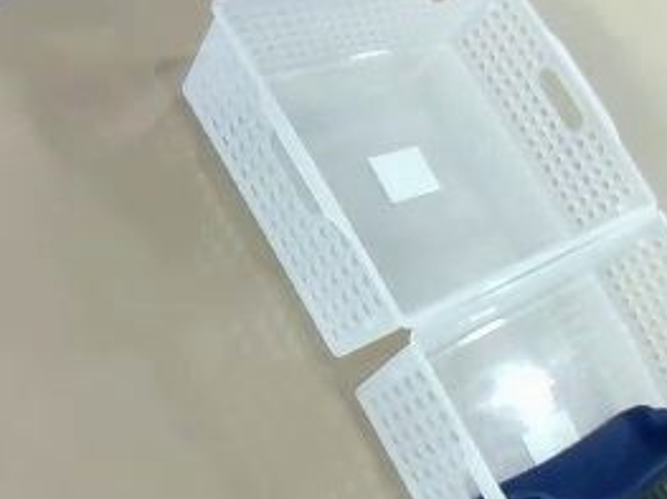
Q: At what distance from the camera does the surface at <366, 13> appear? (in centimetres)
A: 61.6
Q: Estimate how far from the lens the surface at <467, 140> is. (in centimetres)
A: 68.4
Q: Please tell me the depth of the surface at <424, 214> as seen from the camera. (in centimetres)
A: 62.2
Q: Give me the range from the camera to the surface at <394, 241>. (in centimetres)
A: 59.4
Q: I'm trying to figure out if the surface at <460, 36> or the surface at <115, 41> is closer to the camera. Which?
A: surface at <115, 41>
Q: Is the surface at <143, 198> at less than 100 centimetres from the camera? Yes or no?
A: yes
